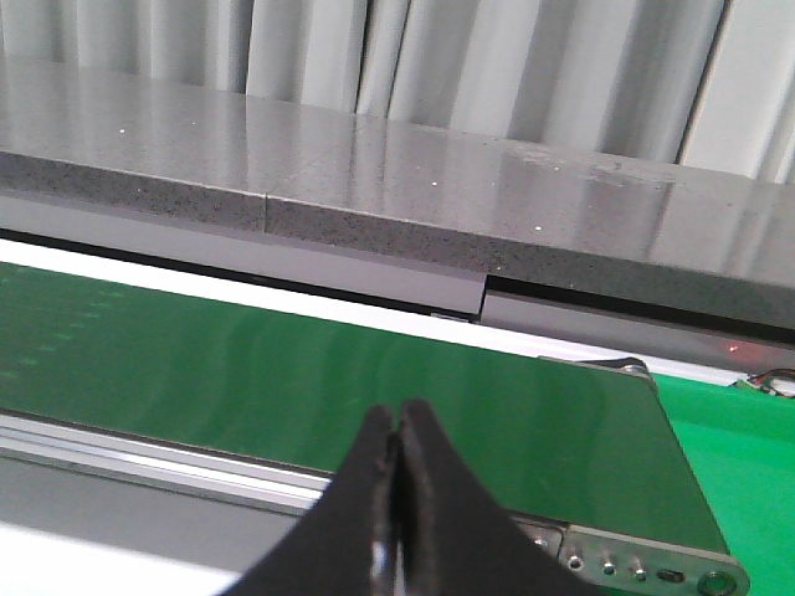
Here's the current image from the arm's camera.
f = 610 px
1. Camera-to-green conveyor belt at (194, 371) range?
Roughly 347 mm
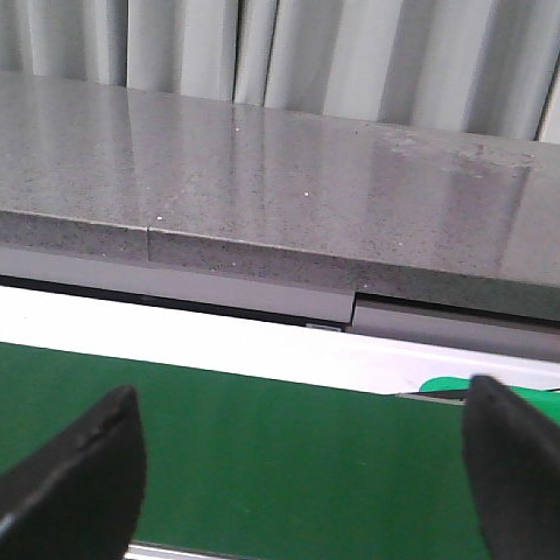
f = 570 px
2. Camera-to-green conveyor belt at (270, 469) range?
Roughly 365 mm
